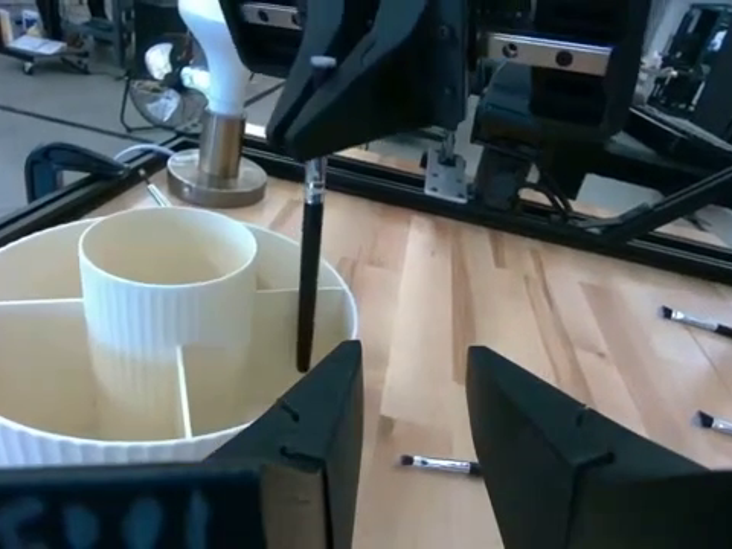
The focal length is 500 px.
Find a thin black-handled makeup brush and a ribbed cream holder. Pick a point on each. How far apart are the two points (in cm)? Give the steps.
Thin black-handled makeup brush: pixel (668, 313), depth ≈ 46.2 cm
Ribbed cream holder: pixel (166, 256), depth ≈ 20.3 cm
Difference across the image ≈ 36.4 cm
Depth difference = 46.2 - 20.3 = 25.9 cm
Distance = √(difference across the image² + depth difference²) = √(36.4² + 25.9²) = 44.7 cm
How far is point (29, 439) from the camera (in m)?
0.132
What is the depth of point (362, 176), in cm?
56.8
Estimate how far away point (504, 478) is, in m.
0.083
